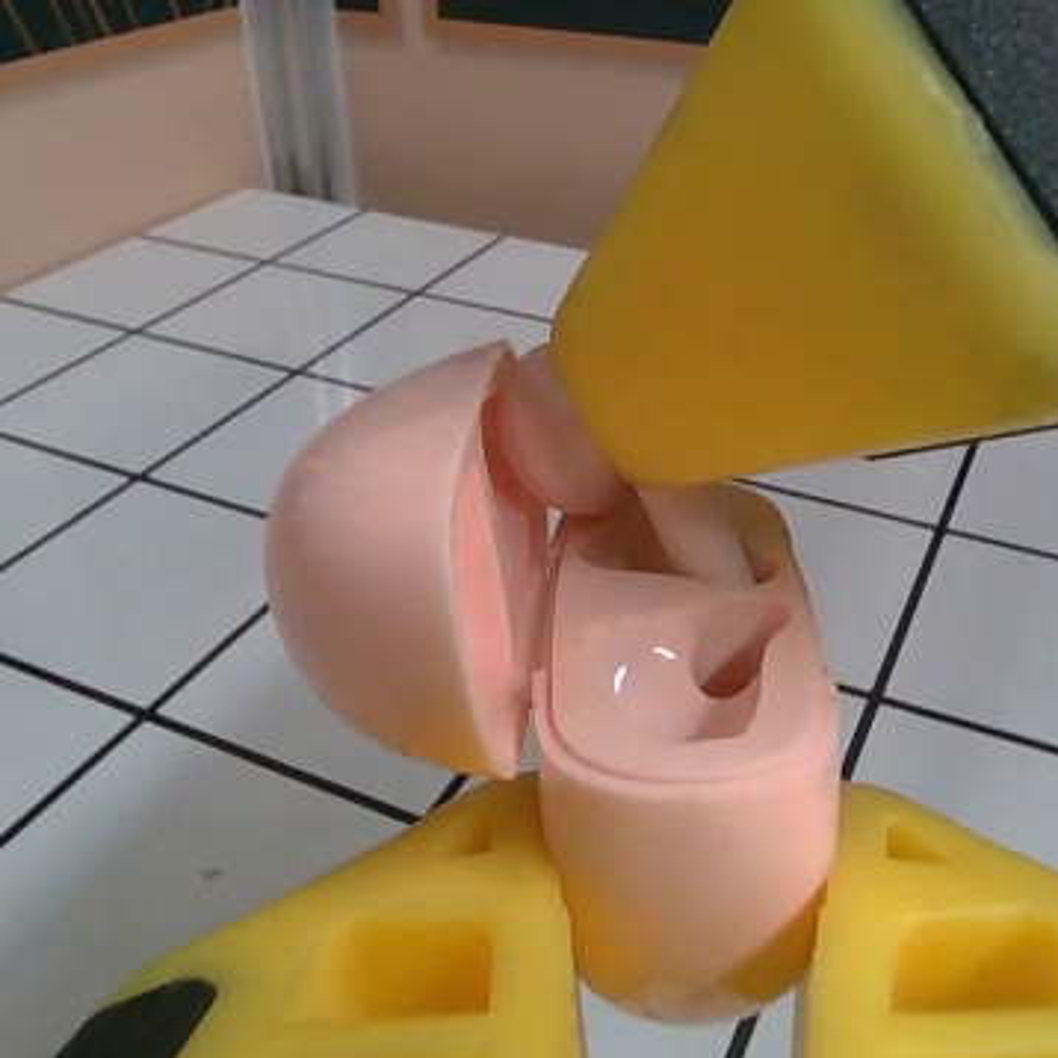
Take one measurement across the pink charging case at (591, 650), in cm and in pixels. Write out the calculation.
Real size ≈ 4.5 cm
Edge pixels: (361, 402), (821, 898)
Apparent size = sqrt((821 - 361)^2 + (898 - 402)^2) = 676 px
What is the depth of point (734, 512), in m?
0.10
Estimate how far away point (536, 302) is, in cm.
61.6
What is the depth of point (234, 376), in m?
0.54
